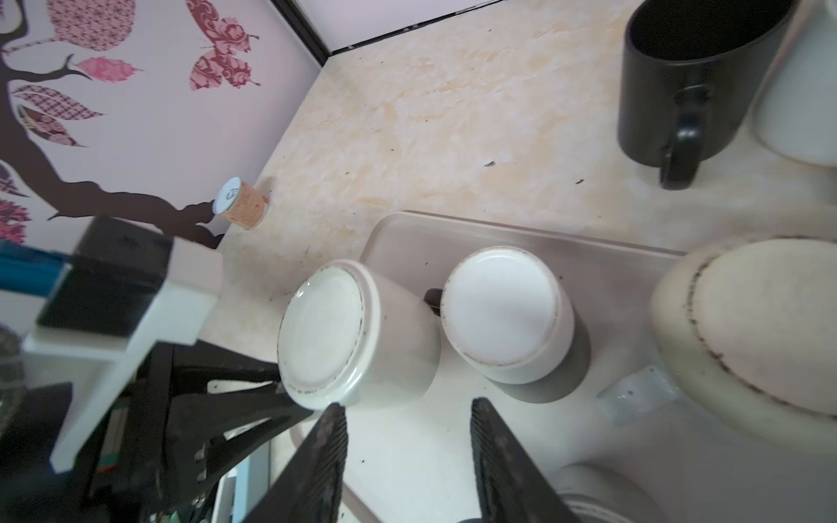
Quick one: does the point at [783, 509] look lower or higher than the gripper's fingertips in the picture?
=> Lower.
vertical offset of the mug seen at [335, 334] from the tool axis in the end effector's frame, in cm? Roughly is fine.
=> Down by 3 cm.
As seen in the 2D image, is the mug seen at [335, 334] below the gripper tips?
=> No.
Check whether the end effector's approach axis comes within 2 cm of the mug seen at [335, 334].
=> No.
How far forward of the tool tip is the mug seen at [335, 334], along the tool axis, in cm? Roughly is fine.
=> 7 cm.
